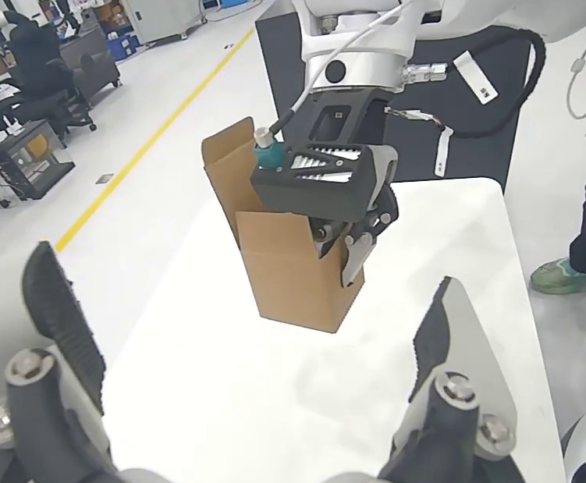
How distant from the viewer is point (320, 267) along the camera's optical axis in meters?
0.31

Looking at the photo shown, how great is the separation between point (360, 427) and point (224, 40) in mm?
5146

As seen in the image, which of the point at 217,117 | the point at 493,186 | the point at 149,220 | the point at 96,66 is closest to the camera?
the point at 493,186

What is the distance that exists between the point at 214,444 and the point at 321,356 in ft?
0.60

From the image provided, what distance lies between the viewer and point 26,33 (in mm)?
3252

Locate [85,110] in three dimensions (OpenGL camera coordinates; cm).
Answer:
(-213.8, 137.0, -364.7)

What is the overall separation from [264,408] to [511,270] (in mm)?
397

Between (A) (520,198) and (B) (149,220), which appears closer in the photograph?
(A) (520,198)

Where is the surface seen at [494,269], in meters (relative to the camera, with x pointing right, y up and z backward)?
(0.289, -0.041, -0.568)

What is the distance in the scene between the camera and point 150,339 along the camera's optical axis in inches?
23.53

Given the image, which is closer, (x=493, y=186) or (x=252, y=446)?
(x=252, y=446)

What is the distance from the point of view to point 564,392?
1.07 m

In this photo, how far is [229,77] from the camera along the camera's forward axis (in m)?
3.58

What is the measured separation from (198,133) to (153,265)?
1378 millimetres

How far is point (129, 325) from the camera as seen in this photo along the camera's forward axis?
1.52 m

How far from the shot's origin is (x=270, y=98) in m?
2.96

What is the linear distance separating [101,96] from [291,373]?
4.79 meters

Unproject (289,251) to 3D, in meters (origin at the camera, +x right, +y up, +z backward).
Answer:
(-0.003, -0.009, -0.315)

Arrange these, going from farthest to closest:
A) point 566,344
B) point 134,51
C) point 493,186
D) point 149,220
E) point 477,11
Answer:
point 134,51 → point 149,220 → point 566,344 → point 493,186 → point 477,11

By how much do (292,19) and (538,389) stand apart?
1.09 m

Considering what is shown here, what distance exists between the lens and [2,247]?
222.1 cm

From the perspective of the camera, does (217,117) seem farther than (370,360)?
Yes

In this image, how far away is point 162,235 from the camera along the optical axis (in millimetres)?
1957
